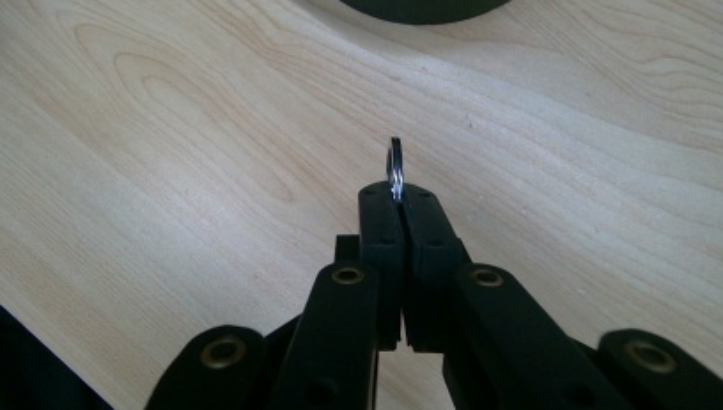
In the actual world, the spot at 647,162 is how far from the spot at 420,267, in centimeters? 15.5 centimeters
In the actual world, the spot at 592,135 is how far from the spot at 202,322, in centimeters? 20.5 centimeters
In the actual world, the spot at 227,306 is how far from the spot at 628,142, in centimeters? 20.3 centimeters
Which of the spot at 202,322 and the spot at 458,393 is at the front, depth-wise? The spot at 458,393
Tell me the distance from the viewpoint to the spot at 647,162. Report lengths in centimeters. 17.3 centimeters
In this picture, how far from the camera is the spot at 227,306, in centimeters? 18.7 centimeters
